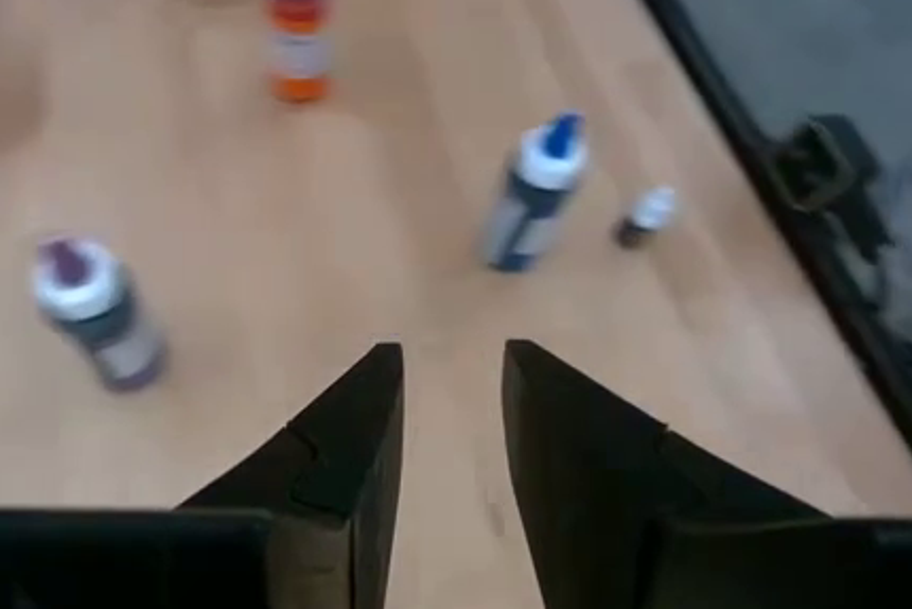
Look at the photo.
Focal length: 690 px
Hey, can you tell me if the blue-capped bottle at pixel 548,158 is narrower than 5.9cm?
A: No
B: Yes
B
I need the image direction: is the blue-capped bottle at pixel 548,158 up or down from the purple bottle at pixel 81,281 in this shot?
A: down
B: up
B
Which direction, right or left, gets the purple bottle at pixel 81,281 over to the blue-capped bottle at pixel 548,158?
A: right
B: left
A
